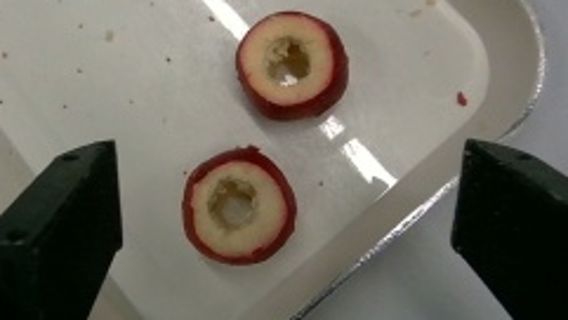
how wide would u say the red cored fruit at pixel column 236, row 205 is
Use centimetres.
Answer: 2.9 cm
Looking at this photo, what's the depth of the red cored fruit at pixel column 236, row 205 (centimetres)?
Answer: 13.5 cm
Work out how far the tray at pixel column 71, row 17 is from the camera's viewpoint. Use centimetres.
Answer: 16.4 cm
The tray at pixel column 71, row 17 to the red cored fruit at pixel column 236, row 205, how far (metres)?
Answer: 0.083 m
